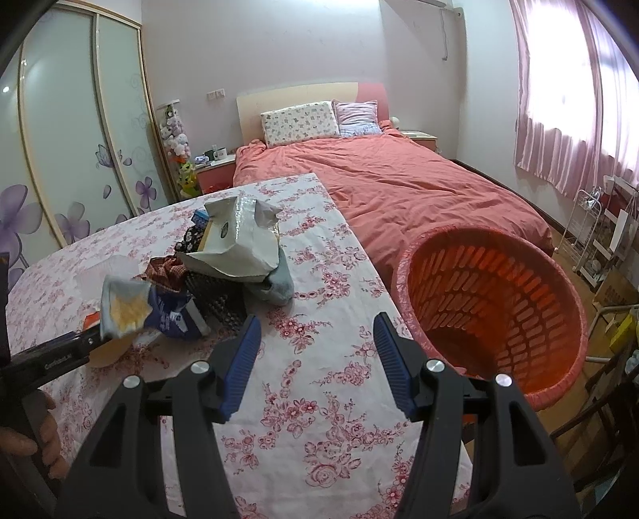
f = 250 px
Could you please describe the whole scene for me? A gripper reaches into a bedroom, where a pile of packets and crumpled items sits on a surface covered in white fabric with a reddish floral print. Behind it are a bed with coral bedding, an orange slotted basket and a wardrobe with purple flower designs. A window with light pink curtains lets in daylight on the right.
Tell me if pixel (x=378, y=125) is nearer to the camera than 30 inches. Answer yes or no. no
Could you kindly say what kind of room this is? A bedroom
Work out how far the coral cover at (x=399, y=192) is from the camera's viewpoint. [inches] 40.4
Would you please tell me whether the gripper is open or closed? The gripper is open.
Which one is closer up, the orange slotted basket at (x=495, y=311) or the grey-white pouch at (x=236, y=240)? grey-white pouch
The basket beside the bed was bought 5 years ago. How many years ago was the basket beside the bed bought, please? 5 years ago
